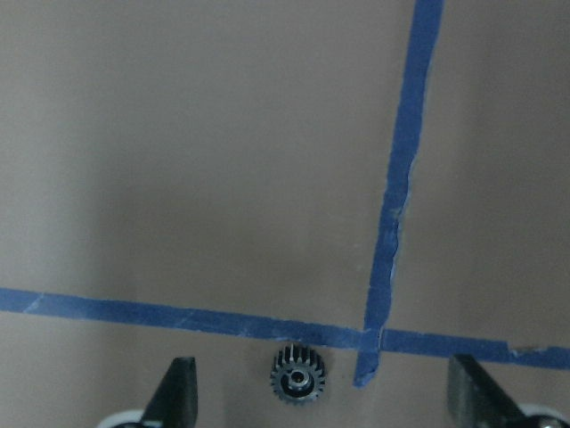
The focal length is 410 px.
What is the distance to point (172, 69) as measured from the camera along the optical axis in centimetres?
15.2

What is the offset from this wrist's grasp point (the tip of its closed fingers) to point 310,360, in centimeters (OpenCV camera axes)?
(-0.3, 0.1, 0.7)

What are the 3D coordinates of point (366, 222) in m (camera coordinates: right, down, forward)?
(0.031, 0.003, 0.160)

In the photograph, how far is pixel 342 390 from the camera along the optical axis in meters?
0.175

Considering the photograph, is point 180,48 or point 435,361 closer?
point 180,48

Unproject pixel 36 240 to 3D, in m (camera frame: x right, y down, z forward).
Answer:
(-0.101, 0.010, 0.166)

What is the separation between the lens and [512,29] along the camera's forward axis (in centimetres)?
14.6

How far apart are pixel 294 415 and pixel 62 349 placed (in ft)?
0.336

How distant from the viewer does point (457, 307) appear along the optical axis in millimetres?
166

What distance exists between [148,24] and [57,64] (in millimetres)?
37

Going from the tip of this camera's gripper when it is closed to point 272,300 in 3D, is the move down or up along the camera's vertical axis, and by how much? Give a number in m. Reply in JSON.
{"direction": "up", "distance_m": 0.023}

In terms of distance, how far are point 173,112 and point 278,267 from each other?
7.2cm

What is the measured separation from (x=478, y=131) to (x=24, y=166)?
17.4 centimetres

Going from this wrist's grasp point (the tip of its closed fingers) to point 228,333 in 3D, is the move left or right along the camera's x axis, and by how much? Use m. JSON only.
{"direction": "left", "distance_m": 0.037}

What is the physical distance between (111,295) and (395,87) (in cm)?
13.8

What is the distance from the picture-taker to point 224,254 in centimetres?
16.5

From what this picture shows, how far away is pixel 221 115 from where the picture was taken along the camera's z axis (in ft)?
0.507

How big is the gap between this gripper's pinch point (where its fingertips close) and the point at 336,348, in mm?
13

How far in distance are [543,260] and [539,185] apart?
30 millimetres

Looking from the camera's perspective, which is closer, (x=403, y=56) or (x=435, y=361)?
(x=403, y=56)

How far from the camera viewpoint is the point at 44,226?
0.541ft

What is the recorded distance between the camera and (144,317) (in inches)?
6.73

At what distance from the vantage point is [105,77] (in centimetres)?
15.3

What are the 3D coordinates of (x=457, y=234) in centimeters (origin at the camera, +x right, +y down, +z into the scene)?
(6.6, 0.7, 16.0)
